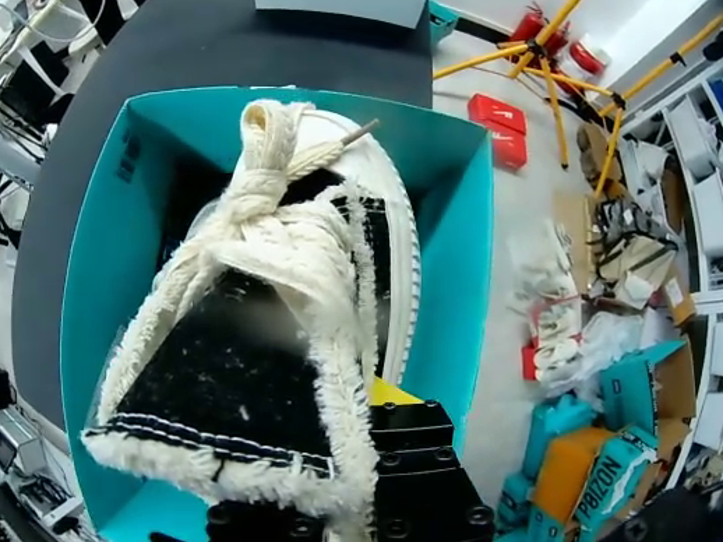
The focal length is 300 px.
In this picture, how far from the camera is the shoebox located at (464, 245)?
It's about 197 millimeters away.

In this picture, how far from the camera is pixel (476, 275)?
It's about 175 millimeters away.

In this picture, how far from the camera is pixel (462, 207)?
It's about 207 millimeters away.

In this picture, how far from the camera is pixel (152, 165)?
It's about 214 millimeters away.

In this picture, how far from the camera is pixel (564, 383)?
It's about 975 millimeters away.

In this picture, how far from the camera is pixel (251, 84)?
It's about 330 millimeters away.

